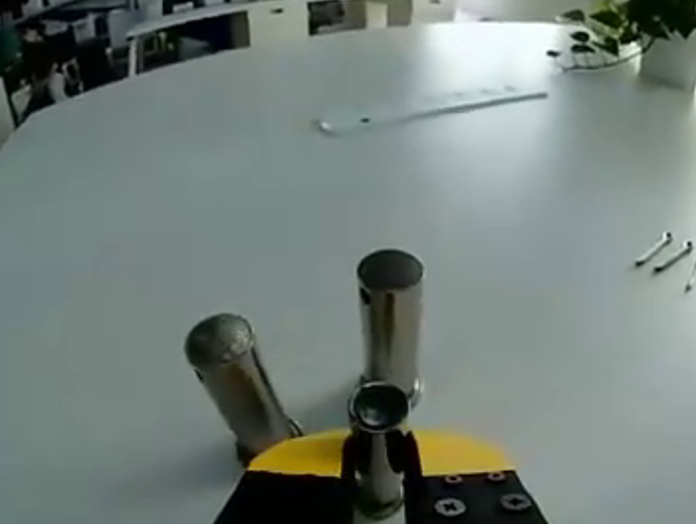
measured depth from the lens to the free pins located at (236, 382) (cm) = 11.0
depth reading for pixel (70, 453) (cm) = 14.1
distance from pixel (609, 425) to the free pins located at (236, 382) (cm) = 14.3
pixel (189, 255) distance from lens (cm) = 24.4
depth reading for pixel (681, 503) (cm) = 10.3
